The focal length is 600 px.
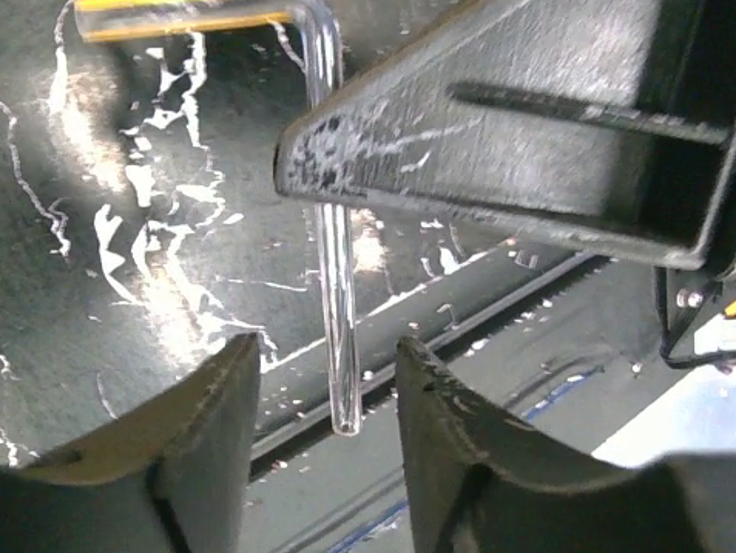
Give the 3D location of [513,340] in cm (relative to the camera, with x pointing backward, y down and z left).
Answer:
(-32.0, 3.3, -7.6)

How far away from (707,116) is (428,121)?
5.0 cm

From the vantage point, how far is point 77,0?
0.173m

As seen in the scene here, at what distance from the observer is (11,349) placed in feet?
0.612

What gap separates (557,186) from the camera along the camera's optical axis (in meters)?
0.116

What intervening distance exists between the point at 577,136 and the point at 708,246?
0.031 m

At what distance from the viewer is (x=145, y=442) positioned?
0.079 meters

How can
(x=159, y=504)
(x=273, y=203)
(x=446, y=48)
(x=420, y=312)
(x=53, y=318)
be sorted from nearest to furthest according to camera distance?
(x=159, y=504) < (x=446, y=48) < (x=53, y=318) < (x=273, y=203) < (x=420, y=312)

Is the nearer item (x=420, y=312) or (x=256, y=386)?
(x=256, y=386)

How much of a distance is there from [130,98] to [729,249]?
169 mm

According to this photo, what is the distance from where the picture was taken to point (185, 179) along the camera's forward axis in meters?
0.205

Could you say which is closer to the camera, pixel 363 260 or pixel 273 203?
pixel 273 203

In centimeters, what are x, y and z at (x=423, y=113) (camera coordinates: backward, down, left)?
(-10.6, -2.9, -1.0)

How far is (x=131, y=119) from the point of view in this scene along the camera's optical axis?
0.190m

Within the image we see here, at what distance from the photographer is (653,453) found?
42.6cm

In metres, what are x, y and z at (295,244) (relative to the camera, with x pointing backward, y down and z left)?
(-0.235, -0.012, 0.029)

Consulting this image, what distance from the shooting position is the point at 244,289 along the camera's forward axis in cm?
22.8

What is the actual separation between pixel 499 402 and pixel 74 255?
0.226 m

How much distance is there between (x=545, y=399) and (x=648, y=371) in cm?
9.4

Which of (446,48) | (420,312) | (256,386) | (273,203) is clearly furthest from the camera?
(420,312)

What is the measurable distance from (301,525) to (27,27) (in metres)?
0.223

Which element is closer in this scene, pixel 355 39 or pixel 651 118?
pixel 651 118

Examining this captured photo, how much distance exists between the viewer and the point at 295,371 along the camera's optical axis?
0.251m
